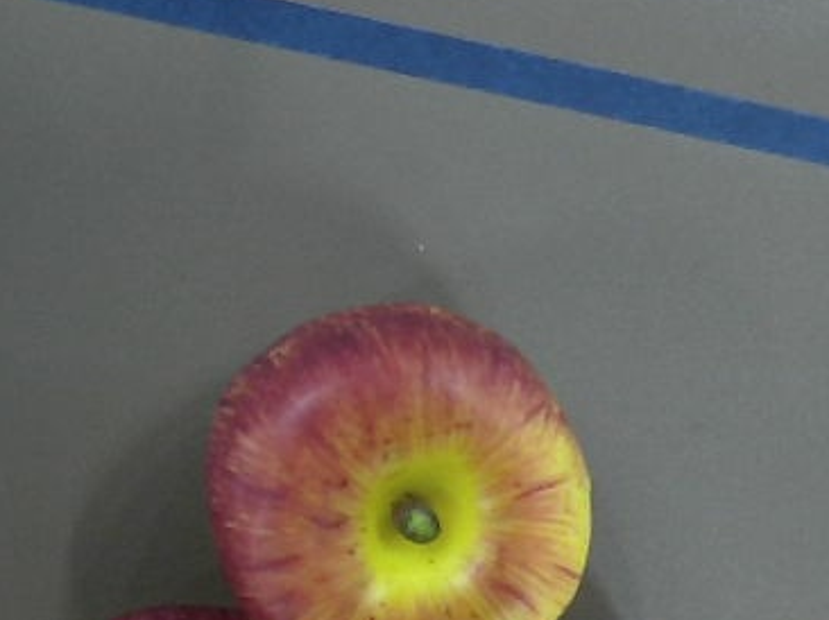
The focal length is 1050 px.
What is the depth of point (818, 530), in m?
0.238
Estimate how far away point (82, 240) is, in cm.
22.5
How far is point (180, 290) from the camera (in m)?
0.227
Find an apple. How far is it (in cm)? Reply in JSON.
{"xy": [402, 480], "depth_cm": 17.7}
